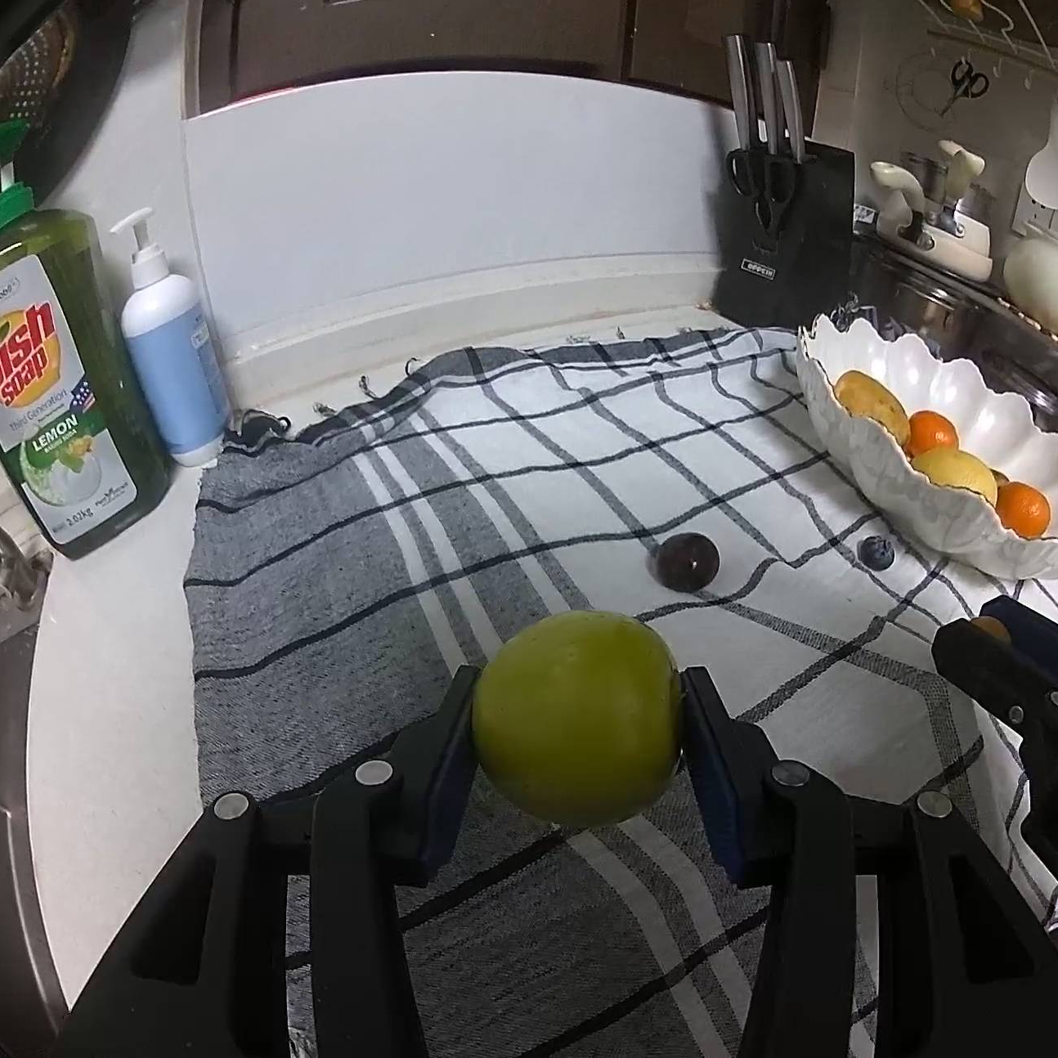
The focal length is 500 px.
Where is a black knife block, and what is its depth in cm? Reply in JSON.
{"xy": [793, 277], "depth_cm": 42.9}
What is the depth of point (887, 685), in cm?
19.7
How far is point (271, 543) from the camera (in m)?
0.23
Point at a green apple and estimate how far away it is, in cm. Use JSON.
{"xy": [576, 705], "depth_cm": 8.8}
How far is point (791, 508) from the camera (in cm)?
28.0
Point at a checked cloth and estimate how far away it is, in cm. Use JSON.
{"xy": [371, 553], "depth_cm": 23.5}
